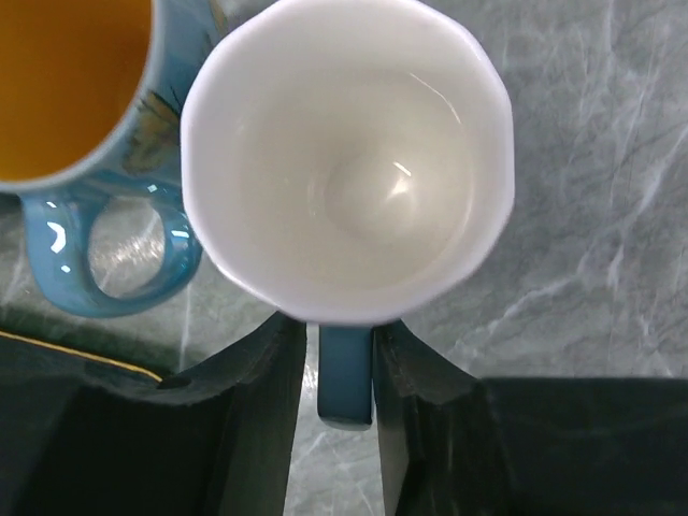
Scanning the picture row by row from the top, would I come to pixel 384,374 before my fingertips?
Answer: Nope.
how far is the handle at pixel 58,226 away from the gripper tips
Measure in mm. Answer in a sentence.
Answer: The handle at pixel 58,226 lies roughly 88 millimeters from the fingertips.
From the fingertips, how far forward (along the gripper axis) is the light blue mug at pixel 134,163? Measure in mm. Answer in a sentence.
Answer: To be level with the light blue mug at pixel 134,163, the gripper must still advance 13 millimeters.
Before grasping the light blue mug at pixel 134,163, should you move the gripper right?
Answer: Nope.
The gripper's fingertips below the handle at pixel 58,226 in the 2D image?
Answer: Yep.
